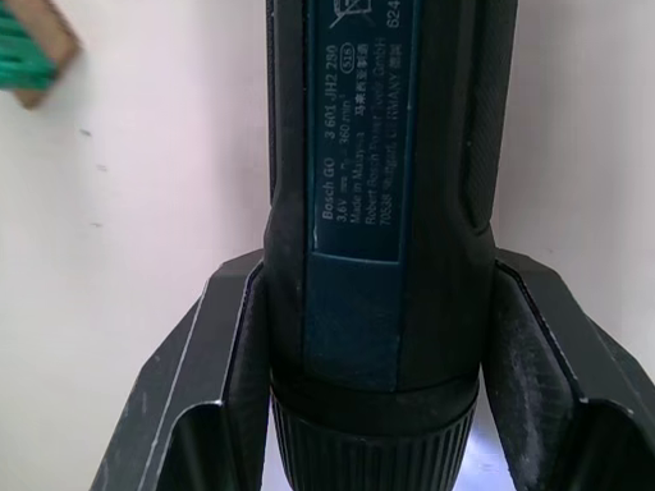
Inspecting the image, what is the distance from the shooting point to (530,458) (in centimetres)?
7.0

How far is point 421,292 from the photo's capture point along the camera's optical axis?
0.070 meters

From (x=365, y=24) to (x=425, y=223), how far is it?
0.086ft

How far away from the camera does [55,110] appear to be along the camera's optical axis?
12.6cm

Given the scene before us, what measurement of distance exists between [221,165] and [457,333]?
0.213 feet

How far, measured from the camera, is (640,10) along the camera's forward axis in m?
0.079

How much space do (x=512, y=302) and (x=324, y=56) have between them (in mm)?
45

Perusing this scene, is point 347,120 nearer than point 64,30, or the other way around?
point 347,120

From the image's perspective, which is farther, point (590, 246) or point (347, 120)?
point (590, 246)

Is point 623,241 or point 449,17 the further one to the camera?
point 623,241

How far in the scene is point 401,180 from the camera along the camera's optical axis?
64 mm

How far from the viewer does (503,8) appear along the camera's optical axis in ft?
0.208

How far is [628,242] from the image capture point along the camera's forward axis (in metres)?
0.090

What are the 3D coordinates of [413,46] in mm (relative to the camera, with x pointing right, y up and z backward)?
(10, 24, -60)

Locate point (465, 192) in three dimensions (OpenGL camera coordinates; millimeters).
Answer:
(19, 7, -67)

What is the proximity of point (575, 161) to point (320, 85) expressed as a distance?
0.050 metres

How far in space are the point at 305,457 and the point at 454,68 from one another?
0.212 ft

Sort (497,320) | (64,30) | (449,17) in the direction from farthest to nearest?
(64,30) → (497,320) → (449,17)

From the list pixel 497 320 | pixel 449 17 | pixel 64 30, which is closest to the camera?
pixel 449 17

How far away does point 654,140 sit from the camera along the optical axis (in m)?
0.085

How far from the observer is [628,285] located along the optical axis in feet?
0.302

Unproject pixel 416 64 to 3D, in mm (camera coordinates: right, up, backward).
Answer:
(11, 22, -60)

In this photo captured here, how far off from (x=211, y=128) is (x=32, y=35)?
0.052 metres
